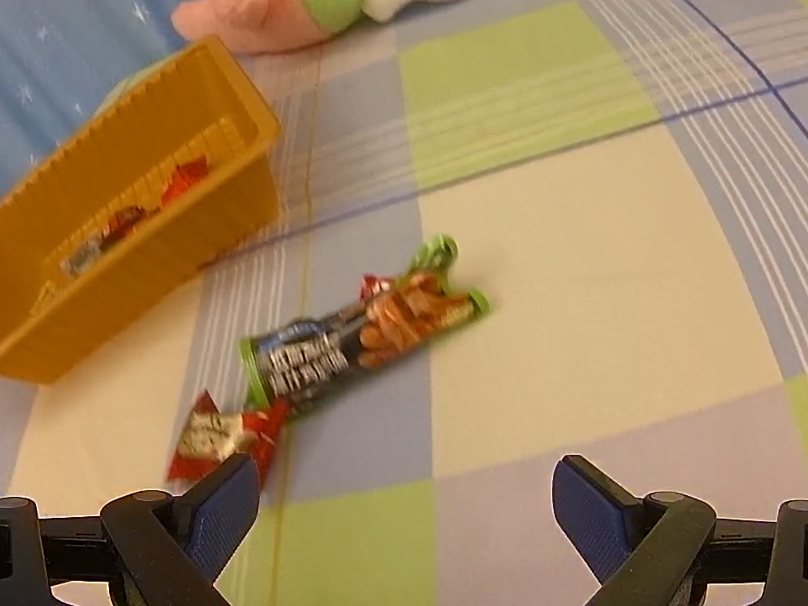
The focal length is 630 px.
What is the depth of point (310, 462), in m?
0.282
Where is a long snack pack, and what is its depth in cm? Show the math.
Position in the image: (293, 365)
Endpoints: (249, 389), (448, 283)
Size in pixels = sqrt((448 - 249)**2 + (389 - 283)**2) = 225 px
Physical size ~ 10.5 cm
Depth = focal length * physical size / size in pixels = 630 * 10.5 / 225 = 29.4 cm
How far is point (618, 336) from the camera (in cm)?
26.1
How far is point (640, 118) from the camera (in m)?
0.334
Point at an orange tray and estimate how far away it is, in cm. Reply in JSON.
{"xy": [9, 270], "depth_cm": 45.9}
